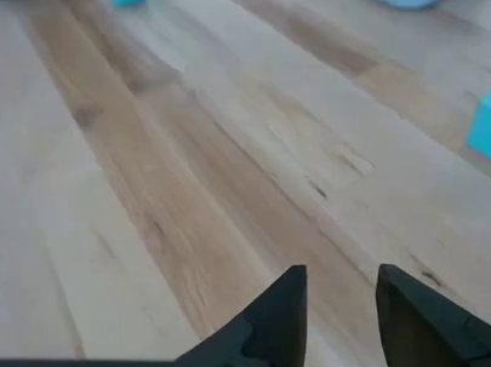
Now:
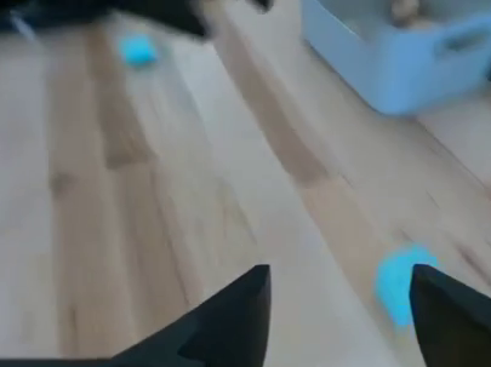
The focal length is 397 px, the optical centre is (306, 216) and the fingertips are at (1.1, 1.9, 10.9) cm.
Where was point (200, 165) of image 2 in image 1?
[235, 74]
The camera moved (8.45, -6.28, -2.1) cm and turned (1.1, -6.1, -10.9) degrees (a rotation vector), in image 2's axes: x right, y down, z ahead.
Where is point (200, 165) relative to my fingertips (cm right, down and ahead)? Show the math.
In image 1: (235, 74)
Lens distortion: small
Without the rotation = (235, 74) rotated by (-1.1, 6.1, 10.9) degrees = (305, 77)
Shift in x = 305 - 200 = 105 px
Pixels from centre = 305 - 306 = -1 px
Depth = (focal length * move right - pixels from centre * move ahead) / shift = (397 * 8.45 - (-1) * (-2.1)) / 105 = (3354.65 - 2.1) / 105 = 3352.55 / 105 = 31.9 cm
Right of the camera = (x - centre x) * depth / focal length = (200 - 306) * 31.9 / 397 = -8.5 cm
Down from the camera = (y - centre y) * depth / focal length = (165 - 216) * 31.9 / 397 = -4.1 cm
Offset = (right, down, depth) - fingertips = (-8.5, -4.1, 31.9) - (1.1, 1.9, 10.9) = (-9.6, -6.0, 21.0) cm
Would closing now pinch that exact spot? no
